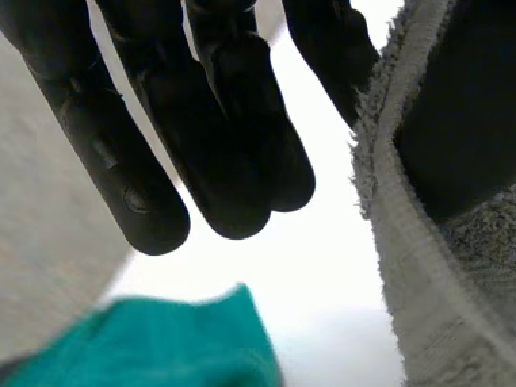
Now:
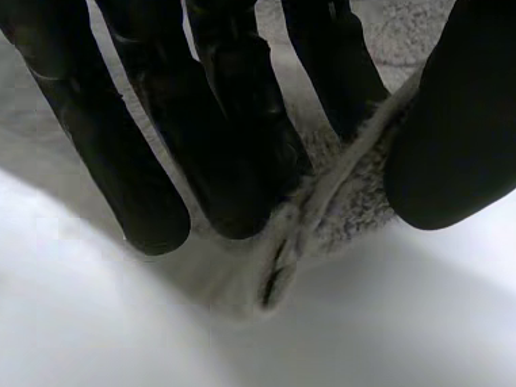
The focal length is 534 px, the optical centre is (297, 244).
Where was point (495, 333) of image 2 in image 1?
out of view
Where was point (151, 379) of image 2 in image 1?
out of view
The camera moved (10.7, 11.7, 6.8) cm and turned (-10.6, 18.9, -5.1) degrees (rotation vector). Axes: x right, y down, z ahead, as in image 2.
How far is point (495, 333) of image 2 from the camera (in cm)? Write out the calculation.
Match in image 1: out of view, so can't triangulate
Depth by eye ≈ 21.5 cm
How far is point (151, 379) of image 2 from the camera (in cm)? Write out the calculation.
Match in image 1: out of view, so can't triangulate
Depth by eye ≈ 22.2 cm
